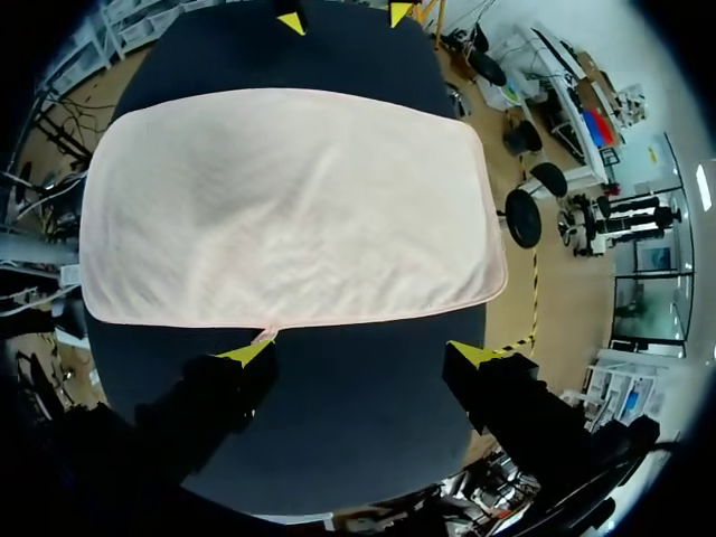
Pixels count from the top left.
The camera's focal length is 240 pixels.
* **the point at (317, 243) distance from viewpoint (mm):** 281
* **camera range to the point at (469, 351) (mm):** 88
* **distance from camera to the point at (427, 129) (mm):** 337
